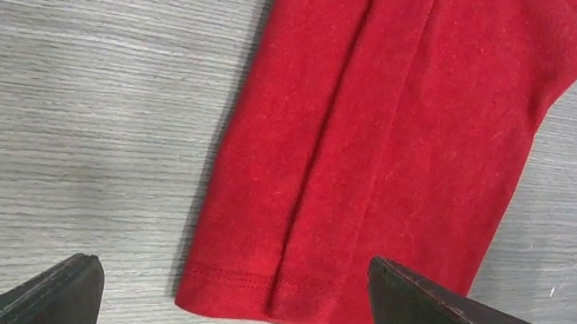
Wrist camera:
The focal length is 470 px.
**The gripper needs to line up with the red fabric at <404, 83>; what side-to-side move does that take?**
right 9 cm

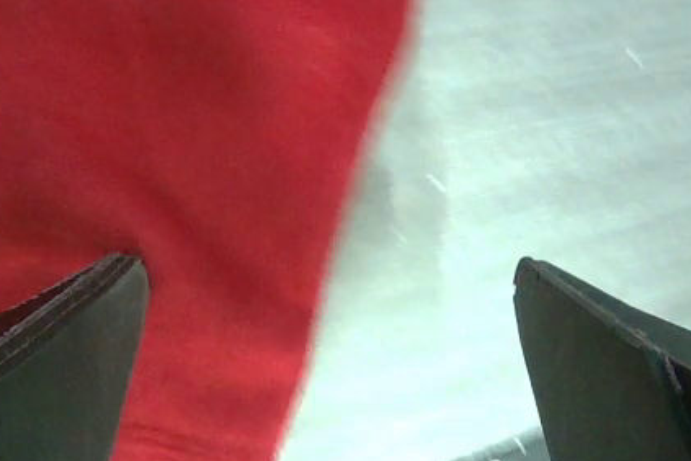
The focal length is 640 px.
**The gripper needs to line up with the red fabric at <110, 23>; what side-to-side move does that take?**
left 5 cm

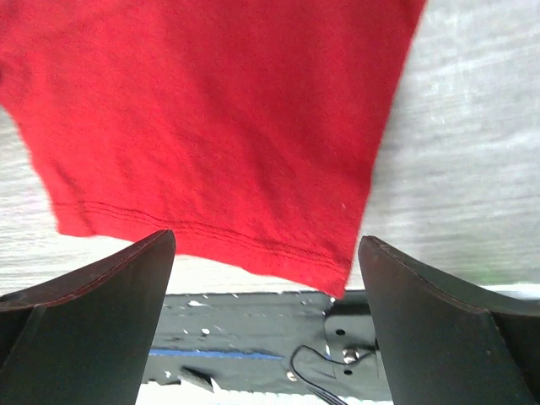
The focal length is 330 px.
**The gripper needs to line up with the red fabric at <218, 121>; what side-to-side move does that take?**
left 2 cm

